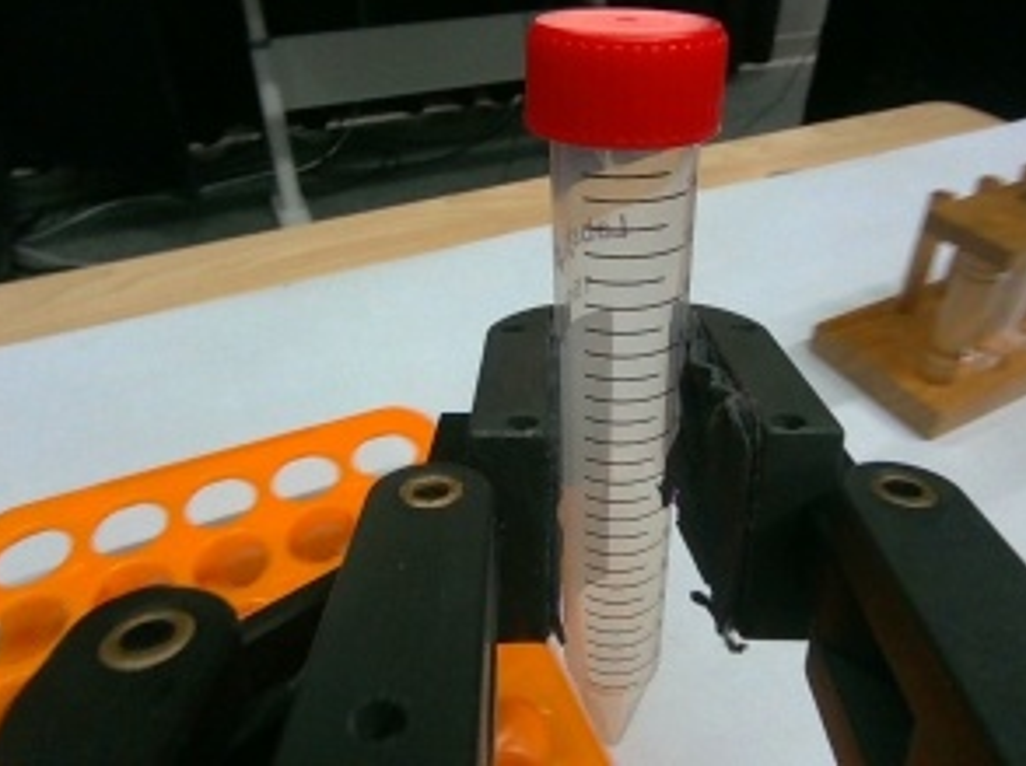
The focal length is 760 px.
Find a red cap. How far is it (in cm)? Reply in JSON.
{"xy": [625, 78], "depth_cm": 6.3}
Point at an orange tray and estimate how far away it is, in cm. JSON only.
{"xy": [267, 484], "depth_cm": 21.0}
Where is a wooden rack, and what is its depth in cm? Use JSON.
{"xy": [954, 348], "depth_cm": 29.0}
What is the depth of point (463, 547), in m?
0.063
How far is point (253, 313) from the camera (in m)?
0.358
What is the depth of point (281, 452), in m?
0.218
